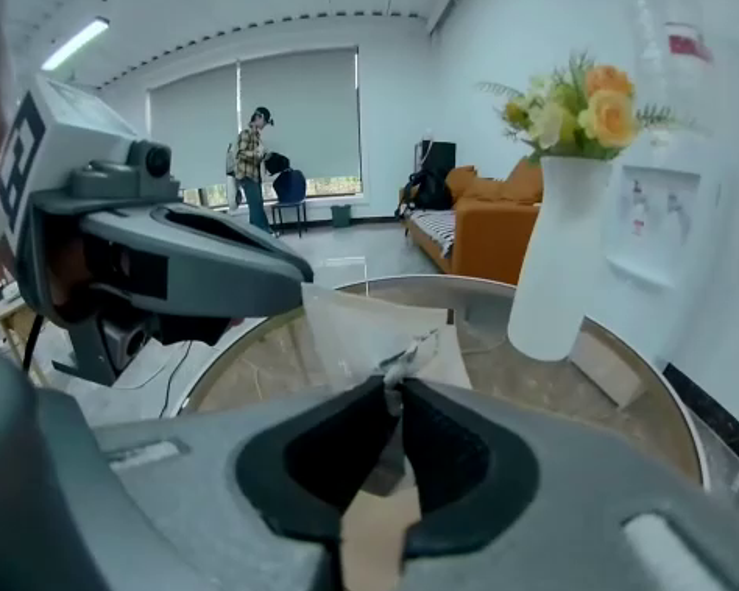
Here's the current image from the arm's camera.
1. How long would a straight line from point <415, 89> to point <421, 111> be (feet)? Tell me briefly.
About 1.1 feet apart.
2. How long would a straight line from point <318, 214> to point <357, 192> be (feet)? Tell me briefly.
About 2.2 feet apart.
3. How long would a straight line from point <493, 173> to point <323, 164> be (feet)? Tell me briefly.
About 7.8 feet apart.
